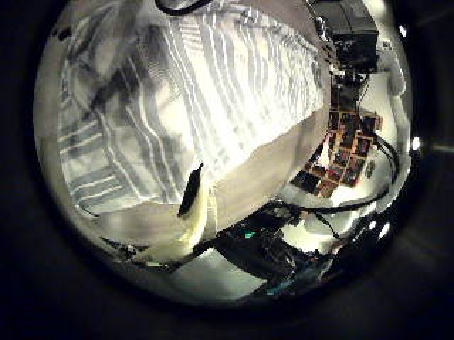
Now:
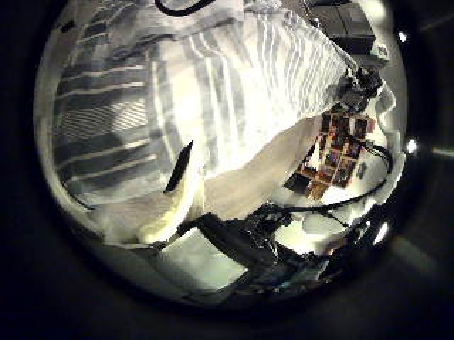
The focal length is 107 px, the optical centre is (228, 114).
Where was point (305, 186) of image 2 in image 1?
[314, 185]
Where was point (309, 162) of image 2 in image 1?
[318, 160]
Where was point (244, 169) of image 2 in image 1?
[253, 164]
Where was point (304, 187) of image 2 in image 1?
[313, 186]
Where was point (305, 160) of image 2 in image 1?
[313, 159]
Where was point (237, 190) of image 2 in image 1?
[247, 184]
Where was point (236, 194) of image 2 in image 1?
[246, 188]
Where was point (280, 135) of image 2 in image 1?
[285, 134]
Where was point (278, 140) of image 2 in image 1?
[284, 139]
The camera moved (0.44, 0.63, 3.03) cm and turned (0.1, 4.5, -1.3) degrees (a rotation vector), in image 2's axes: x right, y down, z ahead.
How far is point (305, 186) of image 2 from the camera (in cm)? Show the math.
Same point in image 1: (314, 185)
Lens distortion: too large to triangulate
Depth by eye ≈ 179.1 cm
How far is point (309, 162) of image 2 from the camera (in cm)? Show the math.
Same point in image 1: (318, 160)
Lens distortion: too large to triangulate
Depth by eye ≈ 124.2 cm
